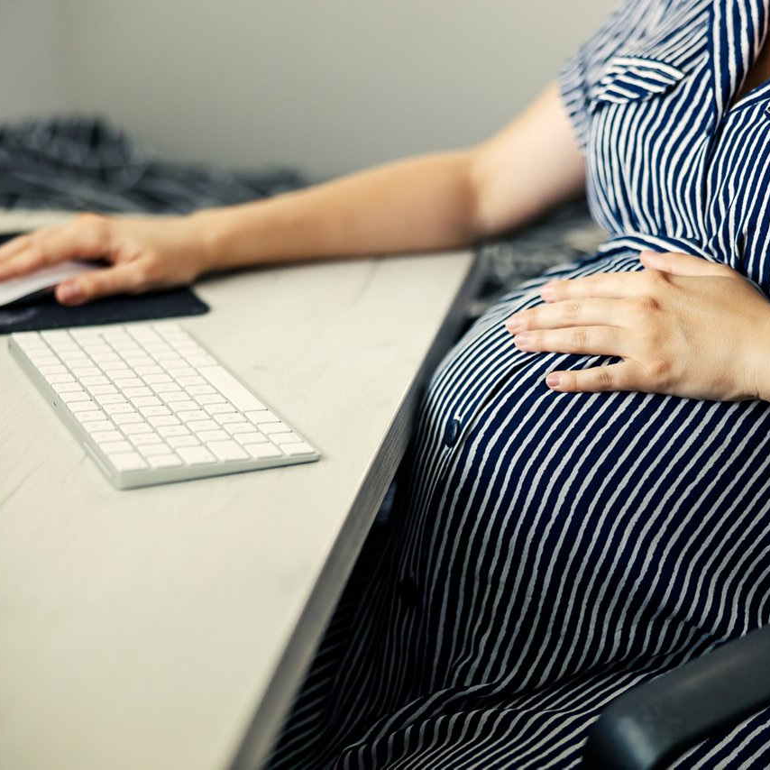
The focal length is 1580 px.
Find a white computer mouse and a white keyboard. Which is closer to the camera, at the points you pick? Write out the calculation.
White computer mouse: at (24, 284), depth ≈ 117.2 cm
White keyboard: at (156, 404), depth ≈ 98.5 cm
Compare the depths: 98.5 < 117.2
Answer: white keyboard
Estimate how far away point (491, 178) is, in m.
1.375
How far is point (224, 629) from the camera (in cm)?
80.2
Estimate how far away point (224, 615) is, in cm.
81.0
